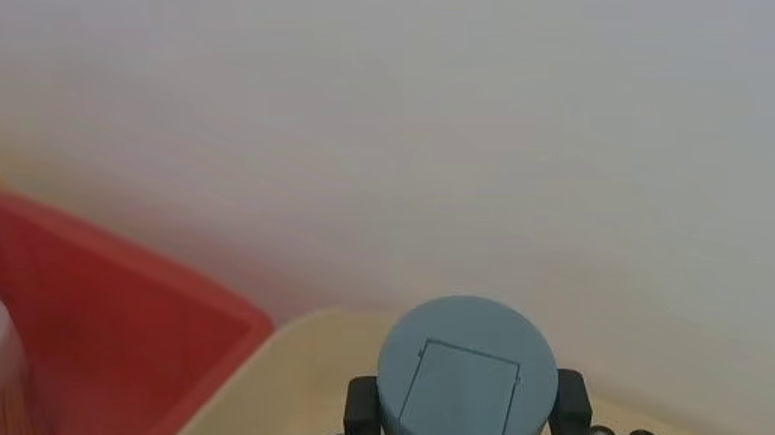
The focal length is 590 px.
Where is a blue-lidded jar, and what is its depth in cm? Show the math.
Pixel: (467, 368)
Endpoints: (382, 411), (552, 402)
Size in the image = √((552 − 382)² + (411 − 402)²) = 170 px
Actual size ≈ 4.5 cm
Depth = focal length × actual size ÷ size in the image = 590 × 4.5 ÷ 170 = 15.6 cm
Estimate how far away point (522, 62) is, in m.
0.21
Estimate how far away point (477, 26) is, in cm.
20.7
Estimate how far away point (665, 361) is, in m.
0.26
